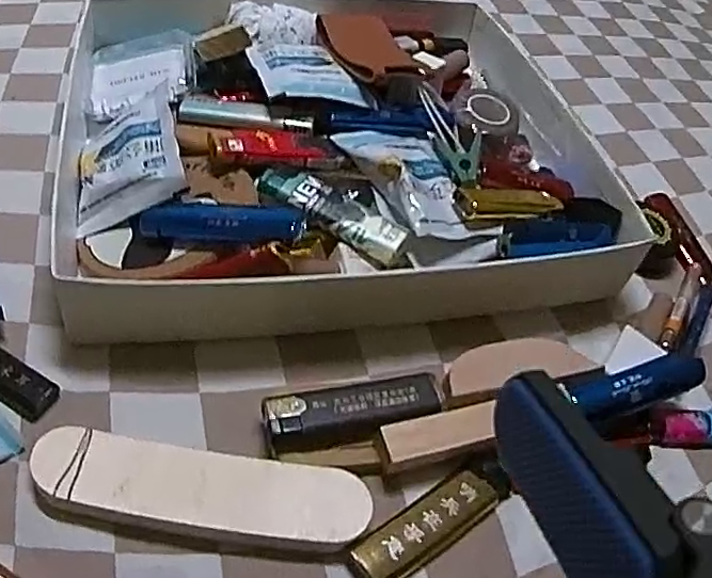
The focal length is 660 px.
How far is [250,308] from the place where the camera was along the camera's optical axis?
287 millimetres

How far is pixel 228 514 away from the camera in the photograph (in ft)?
0.78

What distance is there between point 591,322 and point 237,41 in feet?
0.88

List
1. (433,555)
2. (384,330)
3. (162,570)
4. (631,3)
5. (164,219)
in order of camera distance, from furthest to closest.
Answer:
(631,3) → (384,330) → (164,219) → (433,555) → (162,570)

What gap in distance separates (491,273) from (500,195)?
62 millimetres

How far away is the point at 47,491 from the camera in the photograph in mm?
221

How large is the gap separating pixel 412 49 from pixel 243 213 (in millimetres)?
230

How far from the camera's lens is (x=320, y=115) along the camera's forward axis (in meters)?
0.37

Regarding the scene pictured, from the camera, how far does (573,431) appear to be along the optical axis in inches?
3.87

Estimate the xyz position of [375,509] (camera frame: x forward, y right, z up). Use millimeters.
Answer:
(266, 11, -93)

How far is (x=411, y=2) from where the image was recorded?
0.48m

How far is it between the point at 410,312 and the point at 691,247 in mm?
221

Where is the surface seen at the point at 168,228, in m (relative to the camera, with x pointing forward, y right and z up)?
(0.299, -0.088, 0.028)

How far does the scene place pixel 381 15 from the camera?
0.48 meters

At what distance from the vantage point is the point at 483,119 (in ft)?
1.31

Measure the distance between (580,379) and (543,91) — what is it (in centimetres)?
22.0

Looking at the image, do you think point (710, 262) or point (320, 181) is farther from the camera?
point (710, 262)

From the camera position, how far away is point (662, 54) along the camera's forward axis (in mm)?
608

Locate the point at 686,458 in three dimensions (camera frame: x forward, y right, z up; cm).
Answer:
(30.7, 17.7, -9.2)

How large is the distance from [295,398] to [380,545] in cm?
7.2

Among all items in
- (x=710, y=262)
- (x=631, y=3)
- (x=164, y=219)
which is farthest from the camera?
(x=631, y=3)

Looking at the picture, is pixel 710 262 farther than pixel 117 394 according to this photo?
Yes

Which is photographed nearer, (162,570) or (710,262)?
(162,570)
